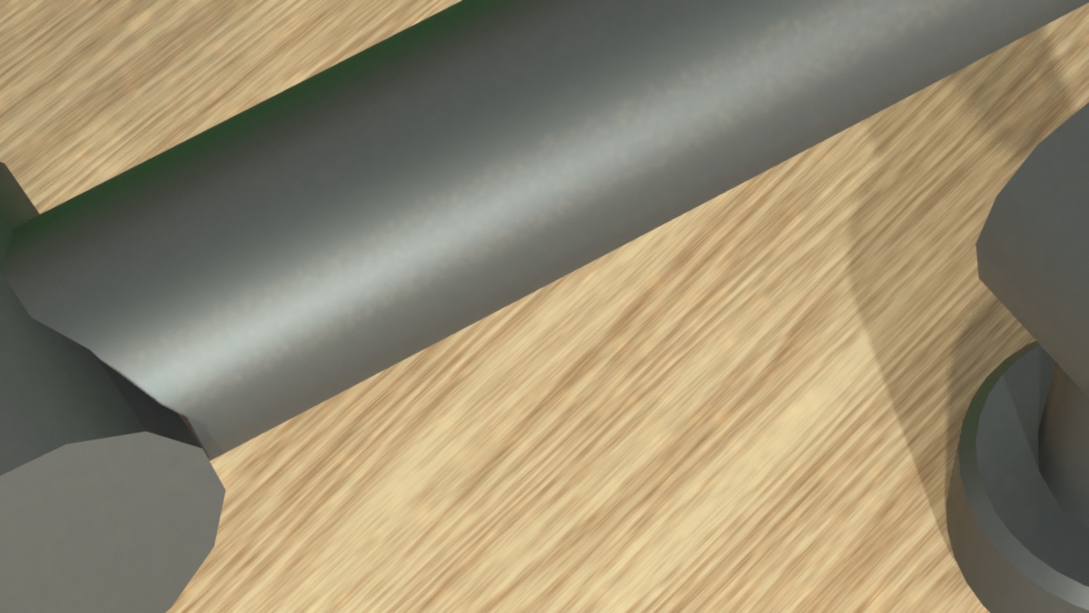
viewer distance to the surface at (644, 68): 0.537m
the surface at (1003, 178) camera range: 0.874m
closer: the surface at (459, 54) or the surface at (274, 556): the surface at (459, 54)
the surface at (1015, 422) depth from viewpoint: 0.777m
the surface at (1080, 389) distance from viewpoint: 0.727m
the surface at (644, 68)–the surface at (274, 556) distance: 0.290m
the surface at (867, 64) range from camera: 0.550m
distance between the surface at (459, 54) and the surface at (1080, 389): 0.247m
